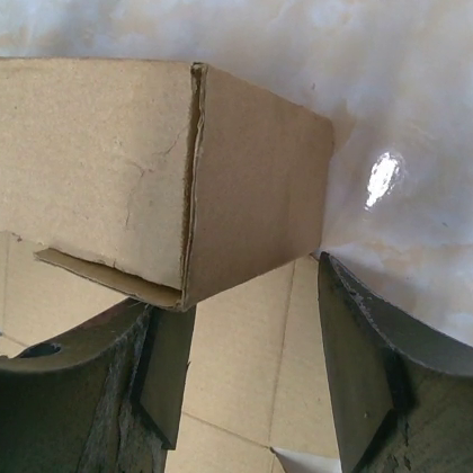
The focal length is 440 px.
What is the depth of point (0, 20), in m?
0.241
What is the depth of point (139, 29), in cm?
20.4
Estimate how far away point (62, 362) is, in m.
0.067
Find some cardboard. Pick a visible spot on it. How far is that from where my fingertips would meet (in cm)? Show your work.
Where the fingertips would meet: pixel (258, 266), depth ~ 14.9 cm
Cardboard: pixel (168, 180), depth ~ 9.3 cm
Ahead = object depth - fingertip depth = 9.3 - 14.9 = -5.6 cm
Right of the fingertips ~ -1.8 cm
Down from the fingertips ~ -2.6 cm
Distance = sqrt(ahead**2 + right**2 + down**2) = sqrt((-5.6)**2 + (-1.8)**2 + (-2.6)**2) = 6.4 cm
